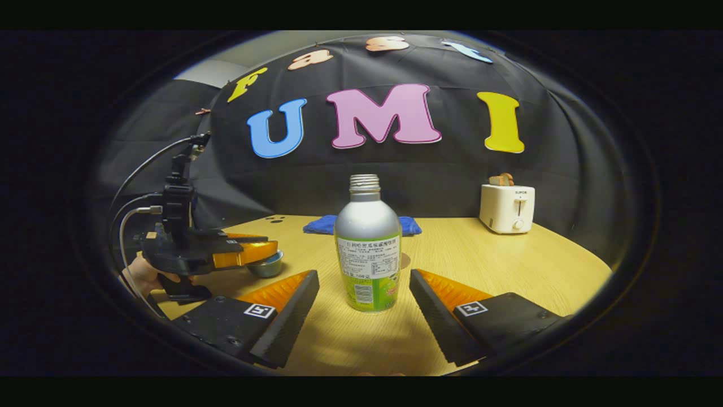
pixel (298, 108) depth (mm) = 557
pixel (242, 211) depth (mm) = 674
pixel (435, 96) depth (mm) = 462
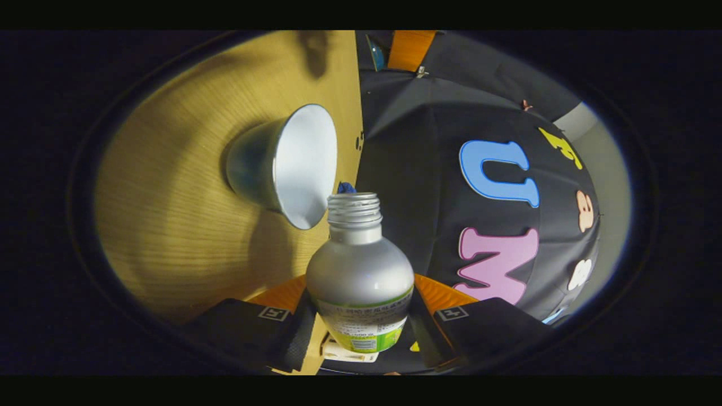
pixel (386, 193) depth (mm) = 560
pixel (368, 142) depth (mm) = 611
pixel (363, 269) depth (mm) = 85
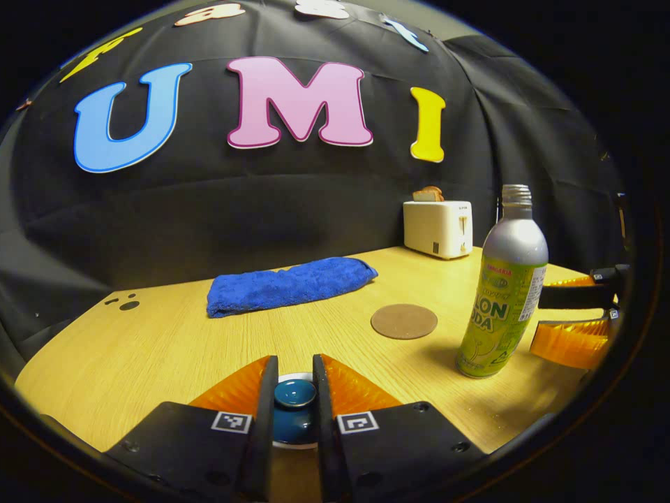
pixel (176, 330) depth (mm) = 278
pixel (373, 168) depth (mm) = 576
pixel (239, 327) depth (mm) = 305
